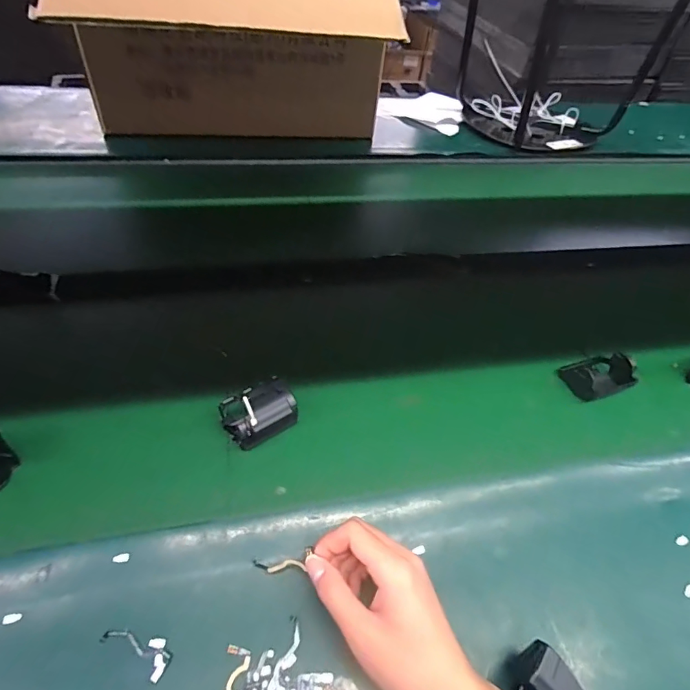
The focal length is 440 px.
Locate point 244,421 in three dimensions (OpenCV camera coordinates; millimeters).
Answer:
(-95, 70, 416)

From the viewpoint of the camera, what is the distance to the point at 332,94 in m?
0.811

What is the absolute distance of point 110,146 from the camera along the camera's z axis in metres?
0.807

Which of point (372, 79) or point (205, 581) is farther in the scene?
point (372, 79)

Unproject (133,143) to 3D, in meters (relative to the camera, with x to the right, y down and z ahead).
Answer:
(-0.384, -0.368, 0.779)

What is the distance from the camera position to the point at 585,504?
414 mm

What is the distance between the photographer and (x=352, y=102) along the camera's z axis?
82.7cm

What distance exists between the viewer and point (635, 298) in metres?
0.933

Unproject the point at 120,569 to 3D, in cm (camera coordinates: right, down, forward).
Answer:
(-17.6, 17.4, 35.4)

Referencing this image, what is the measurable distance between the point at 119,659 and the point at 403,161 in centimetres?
88.1

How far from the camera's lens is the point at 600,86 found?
3.862ft

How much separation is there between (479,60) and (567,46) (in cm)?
22.8

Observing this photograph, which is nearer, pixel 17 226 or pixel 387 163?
pixel 17 226

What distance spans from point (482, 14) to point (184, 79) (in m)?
0.848

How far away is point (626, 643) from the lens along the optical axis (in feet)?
1.199

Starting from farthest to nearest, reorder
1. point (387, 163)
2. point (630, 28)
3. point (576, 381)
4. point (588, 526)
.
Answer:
point (630, 28) → point (387, 163) → point (576, 381) → point (588, 526)

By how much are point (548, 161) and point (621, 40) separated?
46.2 cm

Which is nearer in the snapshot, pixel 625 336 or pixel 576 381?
pixel 576 381

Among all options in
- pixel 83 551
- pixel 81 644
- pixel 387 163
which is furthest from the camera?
pixel 387 163

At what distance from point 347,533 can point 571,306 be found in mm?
828

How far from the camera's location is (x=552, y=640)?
36.4cm

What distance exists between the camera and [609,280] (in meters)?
0.944

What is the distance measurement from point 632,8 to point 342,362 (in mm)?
1085
